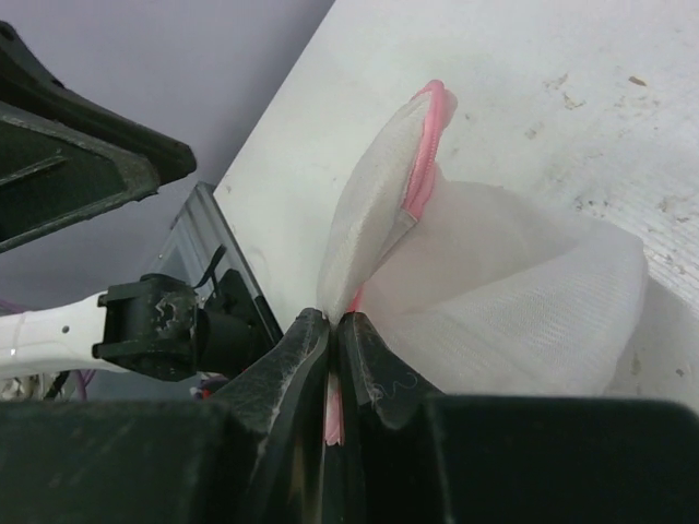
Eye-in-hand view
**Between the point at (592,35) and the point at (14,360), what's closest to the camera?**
point at (592,35)

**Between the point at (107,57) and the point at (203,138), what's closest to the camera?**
point at (107,57)

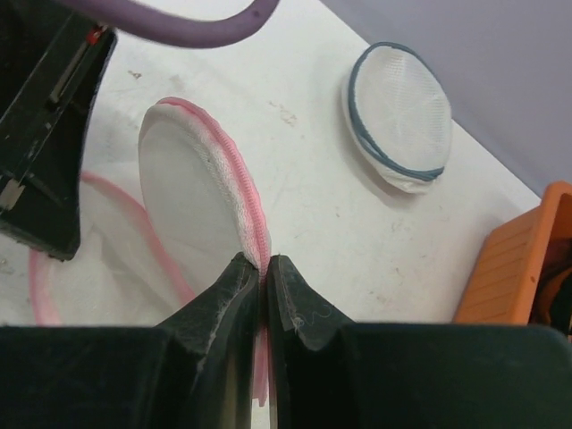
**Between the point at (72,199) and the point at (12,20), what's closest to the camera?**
point at (12,20)

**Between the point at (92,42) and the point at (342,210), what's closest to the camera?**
point at (92,42)

